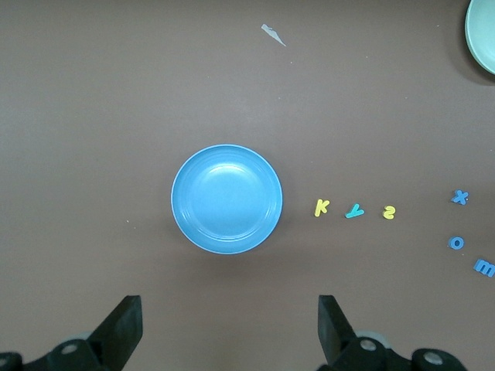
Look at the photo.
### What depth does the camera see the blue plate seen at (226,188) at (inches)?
About 21.6 in.

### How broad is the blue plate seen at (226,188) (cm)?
About 19.6 cm.

